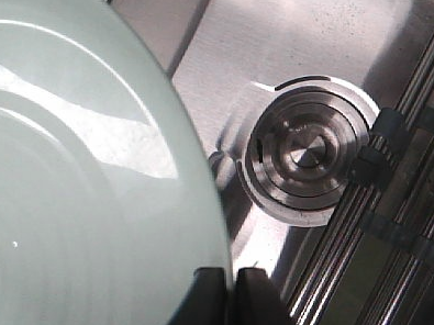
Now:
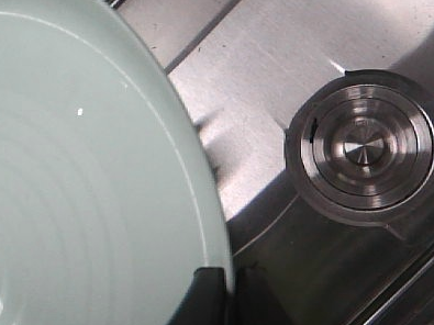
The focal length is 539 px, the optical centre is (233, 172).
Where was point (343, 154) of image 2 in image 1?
[292, 162]
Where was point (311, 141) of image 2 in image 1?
[260, 160]
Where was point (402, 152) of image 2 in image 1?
[343, 142]
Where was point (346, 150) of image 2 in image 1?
[294, 159]
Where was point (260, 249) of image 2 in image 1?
hidden
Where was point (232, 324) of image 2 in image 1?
on the gripper
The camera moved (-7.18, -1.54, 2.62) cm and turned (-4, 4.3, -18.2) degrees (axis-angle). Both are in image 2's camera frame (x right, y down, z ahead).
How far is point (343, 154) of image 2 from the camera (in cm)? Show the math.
Same point in image 1: (292, 162)
Lens distortion: small
Corrected for the turn = (292, 162) rotated by (4, -4.3, 18.2) degrees = (258, 138)
Shift in x = 258 - 343 = -85 px
Pixels from centre = 258 - 233 = 25 px
Depth = (focal length × move right - pixels from centre × move ahead) / shift = (539 × (-7.18) - 25 × 2.62) / (-85) = (-3870.02 - 65.5) / (-85) = -3935.52 / (-85) = 46.3 cm
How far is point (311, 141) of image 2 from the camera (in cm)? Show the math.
Same point in image 1: (260, 160)
Lens distortion: small
Corrected for the turn = (260, 160) rotated by (4, -4.3, 18.2) degrees = (229, 126)
Shift in x = 229 - 311 = -82 px
Pixels from centre = 229 - 233 = -4 px
Depth = (focal length × move right - pixels from centre × move ahead) / shift = (539 × (-7.18) - (-4) × 2.62) / (-82) = (-3870.02 - (-10.48)) / (-82) = -3859.54 / (-82) = 47.1 cm
